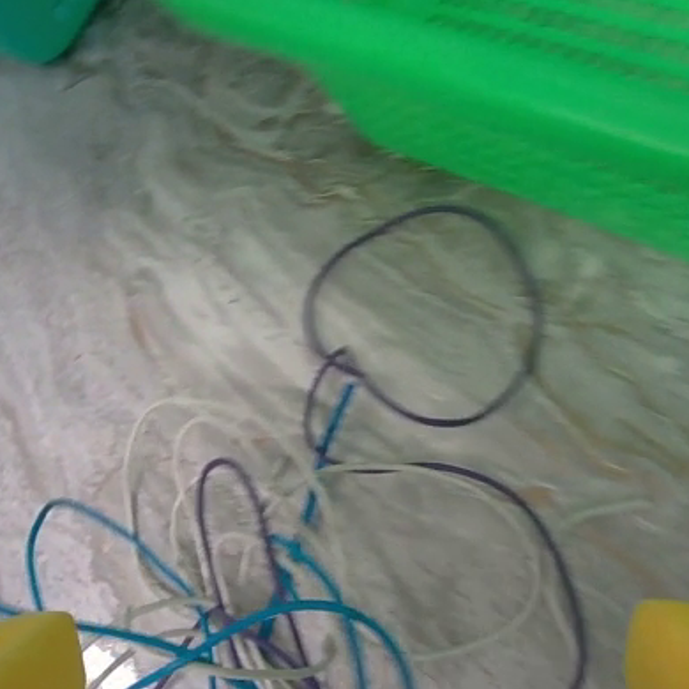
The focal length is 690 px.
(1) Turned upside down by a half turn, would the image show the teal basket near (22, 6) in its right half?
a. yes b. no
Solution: a. yes
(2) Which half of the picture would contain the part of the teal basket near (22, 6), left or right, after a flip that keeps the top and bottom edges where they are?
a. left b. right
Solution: b. right
